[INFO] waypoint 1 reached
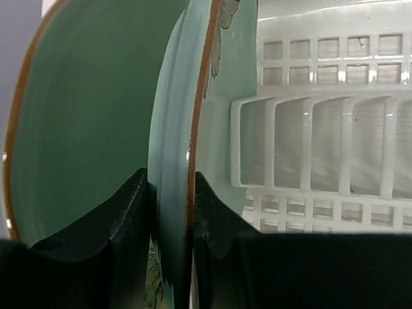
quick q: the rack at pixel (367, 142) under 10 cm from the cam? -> No
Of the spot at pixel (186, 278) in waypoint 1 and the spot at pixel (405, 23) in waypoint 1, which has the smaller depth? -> Should be the spot at pixel (186, 278) in waypoint 1.
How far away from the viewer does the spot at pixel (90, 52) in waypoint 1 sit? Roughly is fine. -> I'd estimate 15 cm.
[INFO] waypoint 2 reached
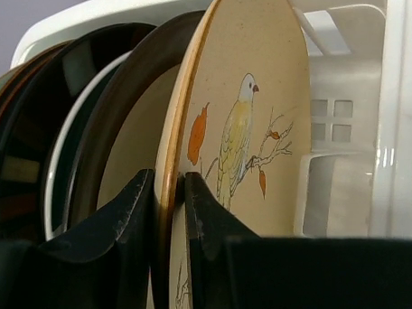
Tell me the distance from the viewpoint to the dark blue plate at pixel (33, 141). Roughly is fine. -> The dark blue plate at pixel (33, 141) sits about 18 cm away.
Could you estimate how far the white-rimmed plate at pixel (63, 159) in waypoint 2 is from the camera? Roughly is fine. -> The depth is 18 cm.
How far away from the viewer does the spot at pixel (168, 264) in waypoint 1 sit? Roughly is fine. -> The depth is 11 cm.
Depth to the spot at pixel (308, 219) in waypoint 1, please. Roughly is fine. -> 28 cm from the camera.
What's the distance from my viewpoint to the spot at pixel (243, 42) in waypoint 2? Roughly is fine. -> It's about 16 cm away.
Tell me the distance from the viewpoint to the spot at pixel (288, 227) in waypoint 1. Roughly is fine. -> Estimated at 28 cm.
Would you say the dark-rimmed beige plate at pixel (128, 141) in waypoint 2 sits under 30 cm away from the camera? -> Yes
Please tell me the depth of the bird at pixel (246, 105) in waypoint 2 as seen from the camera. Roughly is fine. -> I'd say 18 cm.
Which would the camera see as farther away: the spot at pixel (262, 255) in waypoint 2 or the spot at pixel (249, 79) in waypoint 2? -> The spot at pixel (249, 79) in waypoint 2 sits farther back.
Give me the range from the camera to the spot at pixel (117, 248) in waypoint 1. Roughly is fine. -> It's about 7 cm away.
